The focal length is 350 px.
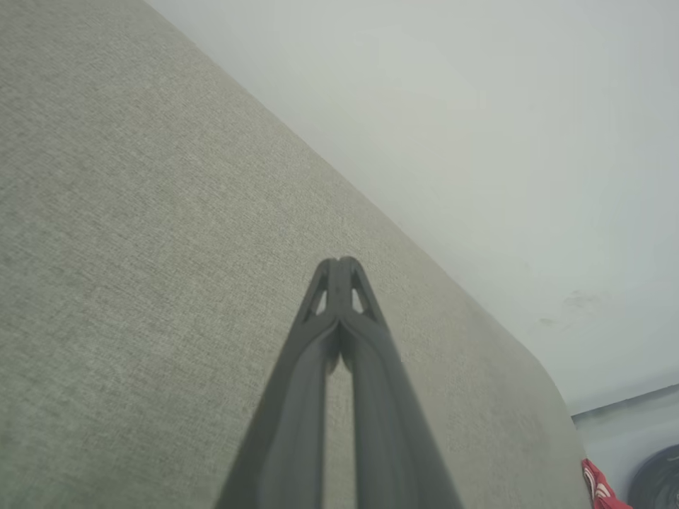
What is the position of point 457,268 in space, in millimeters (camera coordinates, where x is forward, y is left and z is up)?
(774, -266, -32)

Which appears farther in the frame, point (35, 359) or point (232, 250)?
point (232, 250)

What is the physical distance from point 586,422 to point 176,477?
1283mm

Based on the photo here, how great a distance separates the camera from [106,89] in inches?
9.28

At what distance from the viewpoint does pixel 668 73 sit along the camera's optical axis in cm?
48.6

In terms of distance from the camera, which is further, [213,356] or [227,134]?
[227,134]

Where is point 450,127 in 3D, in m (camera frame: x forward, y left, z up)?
(0.581, -0.191, 0.220)

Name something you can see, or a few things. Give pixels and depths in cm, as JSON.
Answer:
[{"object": "garment", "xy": [600, 488], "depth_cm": 47.4}]

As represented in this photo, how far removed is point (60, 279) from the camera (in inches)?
6.24

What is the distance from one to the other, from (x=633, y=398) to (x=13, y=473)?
1368 millimetres

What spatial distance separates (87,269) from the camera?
168mm

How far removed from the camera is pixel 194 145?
10.55 inches

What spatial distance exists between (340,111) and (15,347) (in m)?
0.548

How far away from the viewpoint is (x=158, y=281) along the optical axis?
19.0 centimetres

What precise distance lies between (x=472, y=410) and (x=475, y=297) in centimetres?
52.0

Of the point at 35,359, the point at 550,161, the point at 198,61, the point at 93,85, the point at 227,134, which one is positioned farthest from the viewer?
the point at 550,161

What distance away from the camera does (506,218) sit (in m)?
0.679

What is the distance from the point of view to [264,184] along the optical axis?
304 mm
